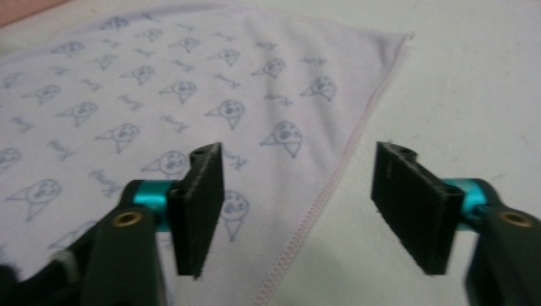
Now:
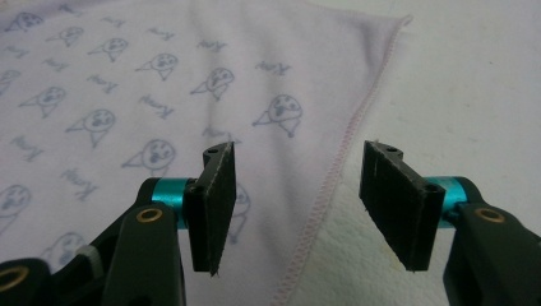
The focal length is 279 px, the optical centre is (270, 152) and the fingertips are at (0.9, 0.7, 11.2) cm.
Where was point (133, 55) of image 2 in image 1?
[204, 49]
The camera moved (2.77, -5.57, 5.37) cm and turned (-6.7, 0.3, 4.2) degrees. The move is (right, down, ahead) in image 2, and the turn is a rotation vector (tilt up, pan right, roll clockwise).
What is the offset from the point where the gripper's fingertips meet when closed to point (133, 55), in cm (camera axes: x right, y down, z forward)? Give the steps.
In image 1: (204, 49)
Lens distortion: small
With the camera's turn undone = (204, 49) rotated by (6.7, -0.3, -4.2) degrees = (190, 16)
Parallax in x = 190 - 133 = 57 px
Pixels from centre = 190 - 270 = -80 px
Depth = (focal length * move right - pixels from centre * move ahead) / parallax = (279 * 2.77 - (-80) * 5.37) / 57 = (772.83 - (-429.6)) / 57 = 1202.43 / 57 = 21.1 cm
Right of the camera ≈ -10.5 cm
Down from the camera ≈ -7.4 cm
Offset = (right, down, depth) - fingertips = (-10.5, -7.4, 21.1) - (0.9, 0.7, 11.2) = (-11.4, -8.1, 9.9) cm
Between the fingers? no
